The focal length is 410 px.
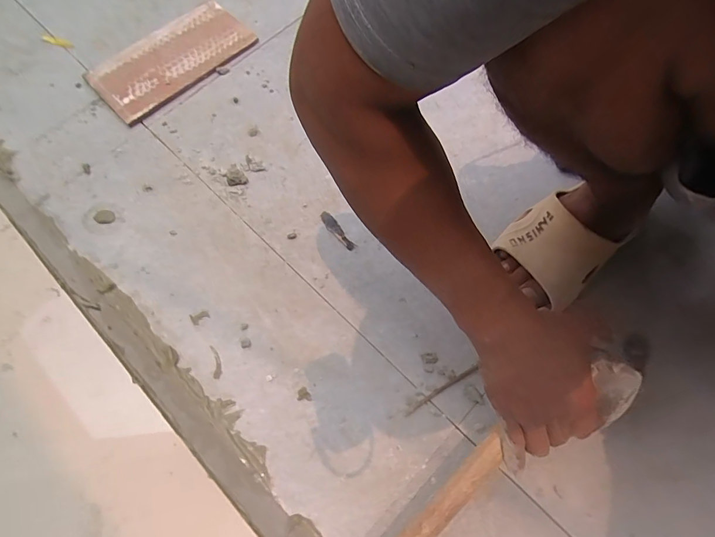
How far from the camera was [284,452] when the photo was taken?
44.6cm

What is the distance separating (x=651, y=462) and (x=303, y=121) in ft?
1.643

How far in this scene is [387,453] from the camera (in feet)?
1.459

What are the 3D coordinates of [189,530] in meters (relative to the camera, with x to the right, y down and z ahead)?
(-0.140, 0.217, 0.337)

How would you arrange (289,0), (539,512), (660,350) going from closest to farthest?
(539,512), (660,350), (289,0)

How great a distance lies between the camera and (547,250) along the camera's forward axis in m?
0.459

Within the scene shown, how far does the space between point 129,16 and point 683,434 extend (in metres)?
0.932

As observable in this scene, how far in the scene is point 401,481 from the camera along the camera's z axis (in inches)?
17.10

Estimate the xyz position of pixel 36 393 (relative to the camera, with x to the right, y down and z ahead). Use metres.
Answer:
(-0.292, 0.113, 0.368)

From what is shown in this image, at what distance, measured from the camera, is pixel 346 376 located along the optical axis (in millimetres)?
471

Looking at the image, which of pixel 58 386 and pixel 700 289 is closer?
pixel 58 386

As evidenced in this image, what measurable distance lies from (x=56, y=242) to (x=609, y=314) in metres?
0.701

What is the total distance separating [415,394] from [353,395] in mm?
71

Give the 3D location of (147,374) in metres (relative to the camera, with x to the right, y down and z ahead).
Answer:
(-0.236, 0.119, 0.456)

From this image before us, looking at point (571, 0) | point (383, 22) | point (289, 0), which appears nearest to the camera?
point (571, 0)

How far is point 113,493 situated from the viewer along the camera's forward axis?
1.139ft

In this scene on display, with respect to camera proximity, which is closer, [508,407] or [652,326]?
[508,407]

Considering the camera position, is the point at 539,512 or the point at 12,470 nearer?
the point at 12,470

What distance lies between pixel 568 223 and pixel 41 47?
781 millimetres

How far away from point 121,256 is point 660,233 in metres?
0.700

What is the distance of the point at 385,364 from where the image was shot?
0.474 meters

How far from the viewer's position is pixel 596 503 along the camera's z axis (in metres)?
0.429

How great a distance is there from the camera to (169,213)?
1.779 feet
